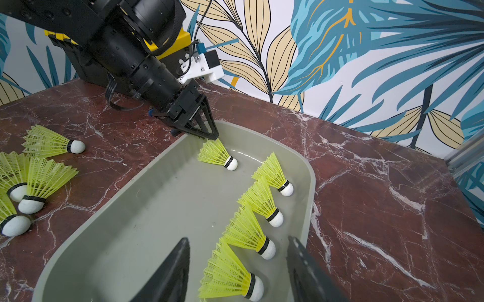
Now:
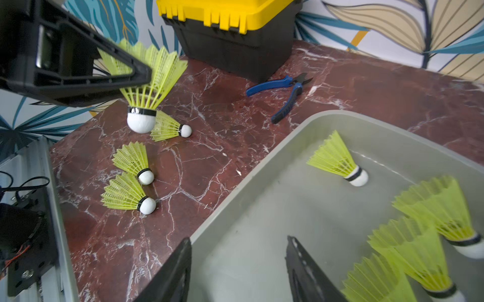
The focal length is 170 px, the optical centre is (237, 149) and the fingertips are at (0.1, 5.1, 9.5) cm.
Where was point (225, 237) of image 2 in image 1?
[122, 232]
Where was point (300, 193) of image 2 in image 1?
[192, 182]
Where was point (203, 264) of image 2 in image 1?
[94, 264]
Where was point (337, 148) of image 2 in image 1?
[216, 144]
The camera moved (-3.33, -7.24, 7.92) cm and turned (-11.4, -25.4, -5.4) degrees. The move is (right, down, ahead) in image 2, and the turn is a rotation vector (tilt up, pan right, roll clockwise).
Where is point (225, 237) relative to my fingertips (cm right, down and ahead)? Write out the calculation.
Match in image 1: (122, 232)
Lens distortion: small
Without the rotation = (122, 232) rotated by (11.4, 25.4, 5.4) degrees = (211, 178)
Shift in y = 178 - 237 = -59 px
Pixels from centre = 178 - 149 = 29 px
Depth = (focal length * move down - pixels from centre * move ahead) / shift = (170 * (-7.24) - 29 * 7.92) / (-59) = (-1230.8 - 229.68) / (-59) = -1460.48 / (-59) = 24.8 cm
Right of the camera ~ -1.8 cm
Down from the camera ~ 12.0 cm
Offset = (right, down, depth) - fingertips = (-1.8, 12.0, 24.8) - (0.1, 5.1, 9.5) = (-1.9, 6.9, 15.3) cm
If I closed now, would that point be between the fingertips? no
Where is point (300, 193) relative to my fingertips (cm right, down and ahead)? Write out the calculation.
Match in image 1: (192, 182)
Lens distortion: small
Without the rotation = (192, 182) rotated by (11.4, 25.4, 5.4) degrees = (268, 146)
Shift in y = 146 - 193 = -47 px
Pixels from centre = 146 - 149 = -3 px
Depth = (focal length * move down - pixels from centre * move ahead) / shift = (170 * (-7.24) - (-3) * 7.92) / (-47) = (-1230.8 - (-23.76)) / (-47) = -1207.04 / (-47) = 25.7 cm
Right of the camera ~ 9.5 cm
Down from the camera ~ 6.3 cm
Offset = (right, down, depth) - fingertips = (9.5, 6.3, 25.7) - (0.1, 5.1, 9.5) = (9.4, 1.2, 16.2) cm
If I closed now, would that point be between the fingertips? no
